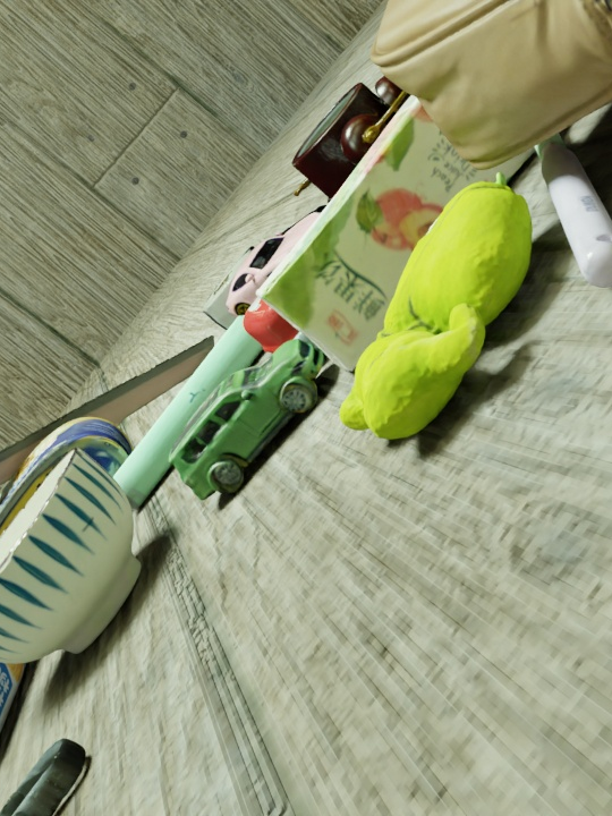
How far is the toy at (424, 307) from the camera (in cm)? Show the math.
Endpoints: (501, 177), (353, 429)
Physical span: about 9.6 cm
Span in pixels = sqrt((501 - 353)^2 + (429 - 177)^2) = 292 px
Focal length: about 1040 px
Depth = focal length * physical span / span in pixels = 1040 * 9.6 / 292 = 34.2 cm
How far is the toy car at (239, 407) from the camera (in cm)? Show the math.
Endpoints: (314, 344), (185, 485)
Physical span: about 8.9 cm
Span in pixels = sqrt((314 - 185)^2 + (485 - 344)^2) = 191 px
Depth = focal length * physical span / span in pixels = 1040 * 8.9 / 191 = 48.5 cm
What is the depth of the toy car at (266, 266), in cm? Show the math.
Endpoints: (318, 207), (236, 315)
Physical span: about 10.0 cm
Span in pixels = sqrt((318 - 236)^2 + (315 - 207)^2) = 136 px
Depth = focal length * physical span / span in pixels = 1040 * 10.0 / 136 = 76.5 cm
